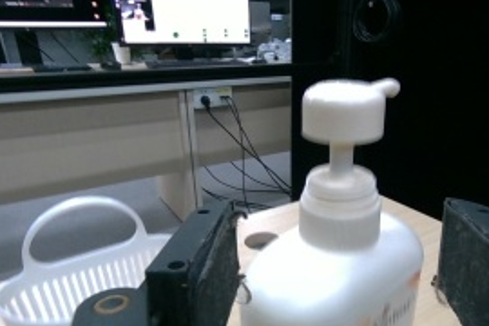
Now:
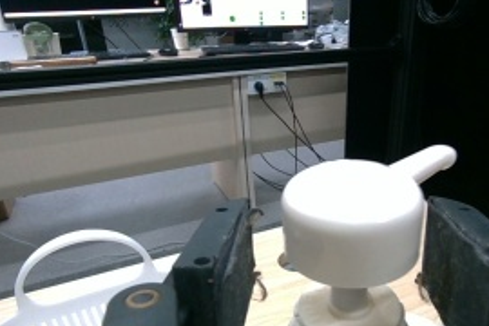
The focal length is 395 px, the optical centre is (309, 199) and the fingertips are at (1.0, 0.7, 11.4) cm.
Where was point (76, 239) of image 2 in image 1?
[74, 205]
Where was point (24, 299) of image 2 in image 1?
[28, 261]
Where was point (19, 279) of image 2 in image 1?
[25, 245]
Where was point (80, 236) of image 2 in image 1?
[76, 203]
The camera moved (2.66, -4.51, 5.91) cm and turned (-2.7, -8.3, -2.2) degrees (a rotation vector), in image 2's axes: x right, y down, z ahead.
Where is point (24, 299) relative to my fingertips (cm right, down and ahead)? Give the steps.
Same point in image 1: (28, 261)
Lens distortion: small
Without the rotation = (28, 261) rotated by (2.7, 8.3, 2.2) degrees = (106, 229)
Shift in x = 106 − 24 = 82 px
Pixels from centre = 106 − 309 = -203 px
Depth = (focal length × move right − pixels from centre × move ahead) ÷ shift = (395 × 2.66 − (-203) × 5.91) ÷ 82 = (1050.7 − (-1199.73)) ÷ 82 = 2250.43 ÷ 82 = 27.4 cm
Right of the camera ≈ -20.0 cm
Down from the camera ≈ 7.0 cm
Offset = (right, down, depth) − fingertips = (-20.0, 7.0, 27.4) − (1.0, 0.7, 11.4) = (-21.0, 6.3, 16.0) cm
Would the fingertips close on that exact spot? no
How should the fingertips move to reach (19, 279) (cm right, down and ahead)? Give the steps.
Same point in image 1: (25, 245)
Lens distortion: small
Without the rotation = (25, 245) rotated by (2.7, 8.3, 2.2) degrees = (104, 214)
Shift in x = 104 − 19 = 85 px
Pixels from centre = 104 − 309 = -205 px
Depth = (focal length × move right − pixels from centre × move ahead) ÷ shift = (395 × 2.66 − (-205) × 5.91) ÷ 85 = (1050.7 − (-1211.55)) ÷ 85 = 2262.25 ÷ 85 = 26.6 cm
Right of the camera ≈ -19.8 cm
Down from the camera ≈ 5.5 cm
Offset = (right, down, depth) − fingertips = (-19.8, 5.5, 26.6) − (1.0, 0.7, 11.4) = (-20.8, 4.8, 15.2) cm
Would the fingertips close on that exact spot? no
